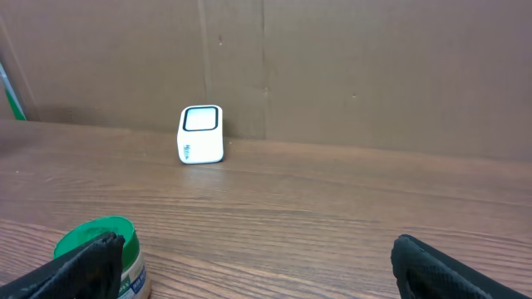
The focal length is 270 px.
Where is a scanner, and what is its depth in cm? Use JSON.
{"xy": [201, 135], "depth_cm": 53.3}
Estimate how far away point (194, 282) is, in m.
0.298
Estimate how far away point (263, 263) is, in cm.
32.0
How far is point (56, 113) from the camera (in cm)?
83.9
